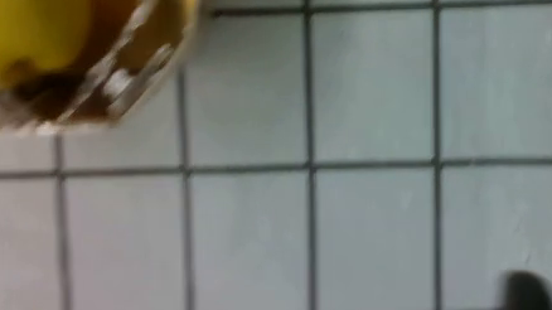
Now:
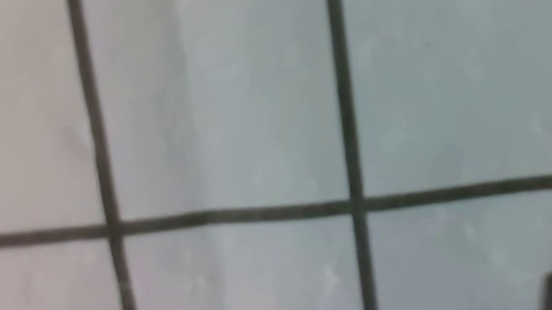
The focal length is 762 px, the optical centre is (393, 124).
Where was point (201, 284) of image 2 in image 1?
[477, 38]
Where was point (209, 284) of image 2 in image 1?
[482, 38]
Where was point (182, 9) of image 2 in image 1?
out of view
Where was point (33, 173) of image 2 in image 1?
out of view
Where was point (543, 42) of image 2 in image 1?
out of view
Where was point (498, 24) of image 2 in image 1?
out of view
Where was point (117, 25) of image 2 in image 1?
out of view
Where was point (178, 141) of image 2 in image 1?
out of view
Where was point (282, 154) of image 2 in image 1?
out of view
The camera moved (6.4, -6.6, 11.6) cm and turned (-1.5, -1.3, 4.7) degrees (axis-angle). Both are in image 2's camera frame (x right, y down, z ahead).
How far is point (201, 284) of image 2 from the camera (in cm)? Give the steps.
Same point in image 1: (477, 38)
Lens distortion: small
With the camera's turn undone = (477, 38) rotated by (1.5, 1.3, -4.7) degrees = (487, 10)
Disparity in x = 487 - 201 = 286 px
Pixels from centre = 487 - 393 = 94 px
Depth = (focal length * move right - pixels from centre * move ahead) / disparity = (762 * 6.4 - 94 * 11.6) / 286 = (4876.8 - 1090.4) / 286 = 3786.4 / 286 = 13.2 cm
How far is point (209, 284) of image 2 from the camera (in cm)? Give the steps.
Same point in image 1: (482, 38)
Lens distortion: small
With the camera's turn undone = (482, 38) rotated by (1.5, 1.3, -4.7) degrees = (492, 10)
Disparity in x = 492 - 209 = 283 px
Pixels from centre = 492 - 393 = 99 px
Depth = (focal length * move right - pixels from centre * move ahead) / disparity = (762 * 6.4 - 99 * 11.6) / 283 = (4876.8 - 1148.4) / 283 = 3728.4 / 283 = 13.2 cm
